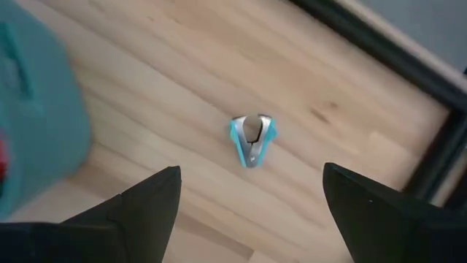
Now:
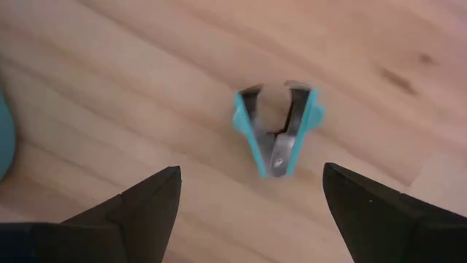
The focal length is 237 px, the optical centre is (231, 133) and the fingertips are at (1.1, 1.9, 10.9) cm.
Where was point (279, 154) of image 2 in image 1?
[253, 154]
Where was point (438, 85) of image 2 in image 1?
[340, 119]
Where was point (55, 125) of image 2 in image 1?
[114, 131]
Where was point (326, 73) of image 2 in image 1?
[280, 109]
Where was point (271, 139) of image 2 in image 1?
[249, 145]
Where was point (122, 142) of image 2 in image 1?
[154, 143]
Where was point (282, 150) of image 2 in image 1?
[255, 152]
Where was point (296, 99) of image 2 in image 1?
[263, 124]
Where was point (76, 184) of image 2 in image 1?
[124, 169]
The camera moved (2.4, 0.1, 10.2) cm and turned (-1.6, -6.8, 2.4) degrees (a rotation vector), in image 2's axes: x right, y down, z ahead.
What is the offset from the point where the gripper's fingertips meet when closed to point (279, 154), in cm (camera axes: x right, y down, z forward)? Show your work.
Match in image 1: (253, 154)
Lens distortion: small
Corrected for the turn = (253, 154) rotated by (1.6, 6.8, -2.4) degrees = (282, 146)
Disparity in y = 146 - 154 = -8 px, too small to triangulate
Depth by eye ≈ 13.6 cm
Right of the camera = (x - centre x) × depth / focal length = (279 - 231) × 13.6 / 237 = 2.8 cm
Down from the camera = (y - centre y) × depth / focal length = (154 - 133) × 13.6 / 237 = 1.2 cm
Offset = (right, down, depth) - fingertips = (2.8, 1.2, 13.6) - (1.1, 1.9, 10.9) = (1.7, -0.7, 2.7) cm
Between the fingers? no
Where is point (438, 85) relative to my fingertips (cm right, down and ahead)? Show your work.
Match in image 1: (340, 119)
Lens distortion: small
Corrected for the turn = (340, 119) rotated by (1.6, 6.8, -2.4) degrees = (376, 106)
Disparity in x = 376 - 438 = -62 px
Pixels from centre = 376 - 231 = 145 px
Depth = (focal length × move right - pixels from centre × move ahead) / disparity = (237 × 2.4 - 145 × 10.2) / (-62) = (568.8 - 1479) / (-62) = -910.2 / (-62) = 14.7 cm
Right of the camera ≈ 13.1 cm
Down from the camera ≈ -3.0 cm
Offset = (right, down, depth) - fingertips = (13.1, -3.0, 14.7) - (1.1, 1.9, 10.9) = (12.0, -4.9, 3.8) cm
Between the fingers? no
